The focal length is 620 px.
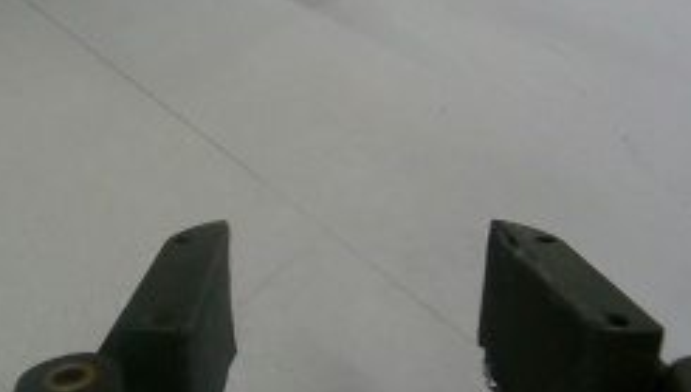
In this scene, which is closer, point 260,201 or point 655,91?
point 260,201

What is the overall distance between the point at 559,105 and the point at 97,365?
0.587ft

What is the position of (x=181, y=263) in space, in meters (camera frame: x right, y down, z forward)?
(-0.024, 0.010, 0.087)

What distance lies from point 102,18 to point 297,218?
13.2 cm

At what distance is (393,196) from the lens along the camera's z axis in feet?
0.611

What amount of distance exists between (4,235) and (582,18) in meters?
0.214

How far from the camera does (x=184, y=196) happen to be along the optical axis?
18.8 centimetres

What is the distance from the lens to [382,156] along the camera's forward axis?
196 millimetres

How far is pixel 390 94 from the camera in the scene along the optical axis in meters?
0.214

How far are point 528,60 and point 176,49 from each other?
5.07 inches

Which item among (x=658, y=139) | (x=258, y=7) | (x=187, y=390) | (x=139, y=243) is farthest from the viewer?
(x=258, y=7)

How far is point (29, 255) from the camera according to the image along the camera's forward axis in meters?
0.175

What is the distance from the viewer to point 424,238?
0.579 ft

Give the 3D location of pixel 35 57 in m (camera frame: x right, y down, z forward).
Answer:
(-0.120, -0.053, 0.232)

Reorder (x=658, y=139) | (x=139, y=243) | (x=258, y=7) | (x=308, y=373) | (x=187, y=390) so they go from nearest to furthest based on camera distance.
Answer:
(x=187, y=390)
(x=308, y=373)
(x=139, y=243)
(x=658, y=139)
(x=258, y=7)

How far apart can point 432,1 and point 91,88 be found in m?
0.133

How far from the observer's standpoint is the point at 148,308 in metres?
0.074

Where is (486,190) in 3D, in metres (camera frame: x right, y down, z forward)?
(0.042, -0.001, 0.187)

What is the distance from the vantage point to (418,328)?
15.9 centimetres

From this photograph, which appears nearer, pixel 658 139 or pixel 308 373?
pixel 308 373

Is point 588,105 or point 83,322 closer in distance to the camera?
point 83,322

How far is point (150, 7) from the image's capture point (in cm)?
24.9

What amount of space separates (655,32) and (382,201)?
125 mm
